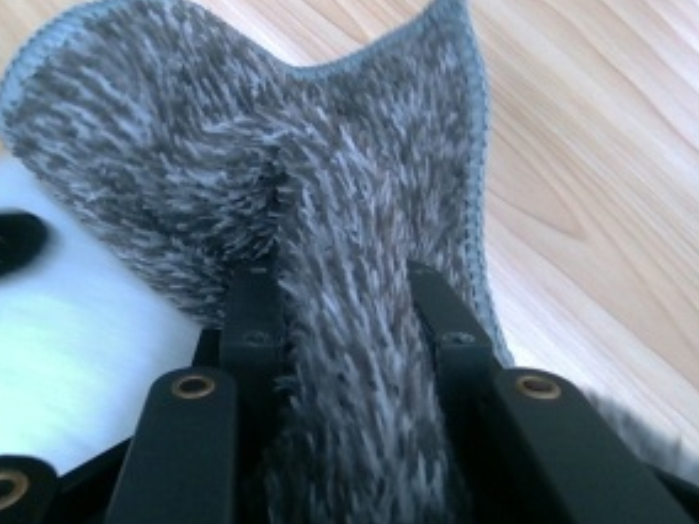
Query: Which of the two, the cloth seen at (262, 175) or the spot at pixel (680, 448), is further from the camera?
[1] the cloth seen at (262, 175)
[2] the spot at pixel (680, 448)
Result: 2
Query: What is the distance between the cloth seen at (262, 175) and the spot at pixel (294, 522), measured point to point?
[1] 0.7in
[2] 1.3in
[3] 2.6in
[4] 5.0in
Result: 3
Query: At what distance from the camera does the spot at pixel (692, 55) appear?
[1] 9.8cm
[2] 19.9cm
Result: 2
